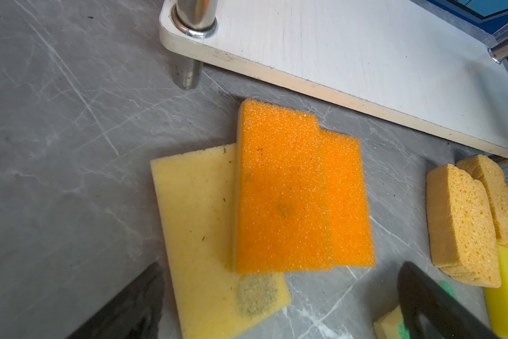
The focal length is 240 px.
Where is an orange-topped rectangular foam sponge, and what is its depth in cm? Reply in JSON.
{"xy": [282, 241], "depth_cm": 15.9}
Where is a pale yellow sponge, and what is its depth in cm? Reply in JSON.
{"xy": [479, 166], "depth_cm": 32.0}
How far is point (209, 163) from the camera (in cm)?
17.9
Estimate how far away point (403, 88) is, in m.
0.250
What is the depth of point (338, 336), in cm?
19.2
